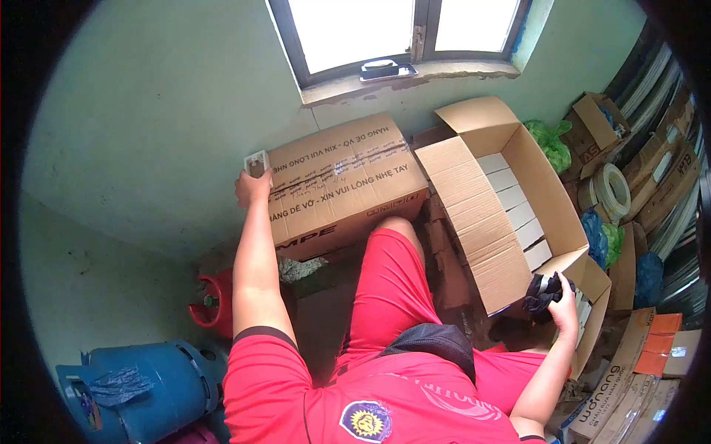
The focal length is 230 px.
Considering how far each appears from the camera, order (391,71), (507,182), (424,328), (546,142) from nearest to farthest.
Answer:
(424,328), (391,71), (507,182), (546,142)

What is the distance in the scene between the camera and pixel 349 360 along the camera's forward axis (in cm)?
46.5

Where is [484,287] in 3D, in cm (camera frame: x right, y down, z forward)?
(28.0, 14.3, 48.5)

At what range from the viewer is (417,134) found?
0.80 metres

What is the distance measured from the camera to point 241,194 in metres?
0.53

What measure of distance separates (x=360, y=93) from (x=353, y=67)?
10.9cm

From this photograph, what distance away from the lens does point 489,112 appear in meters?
0.62

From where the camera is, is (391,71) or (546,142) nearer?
(391,71)

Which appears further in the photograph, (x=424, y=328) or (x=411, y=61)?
(x=411, y=61)

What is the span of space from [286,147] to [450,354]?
2.298 feet

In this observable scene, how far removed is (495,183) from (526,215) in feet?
0.59

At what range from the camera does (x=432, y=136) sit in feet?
2.76

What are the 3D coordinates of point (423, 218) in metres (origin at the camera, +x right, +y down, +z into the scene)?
(0.199, -0.036, 0.802)

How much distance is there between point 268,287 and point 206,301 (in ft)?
1.60

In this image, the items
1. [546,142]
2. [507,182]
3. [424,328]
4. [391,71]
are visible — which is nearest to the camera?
[424,328]

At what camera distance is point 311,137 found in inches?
25.41

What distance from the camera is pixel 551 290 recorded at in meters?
0.41

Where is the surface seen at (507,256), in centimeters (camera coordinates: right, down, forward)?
(34.3, 7.1, 48.4)

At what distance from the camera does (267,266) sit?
0.40 m

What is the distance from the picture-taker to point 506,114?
0.61 meters

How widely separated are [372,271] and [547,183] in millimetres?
645

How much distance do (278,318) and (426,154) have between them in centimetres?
51.3
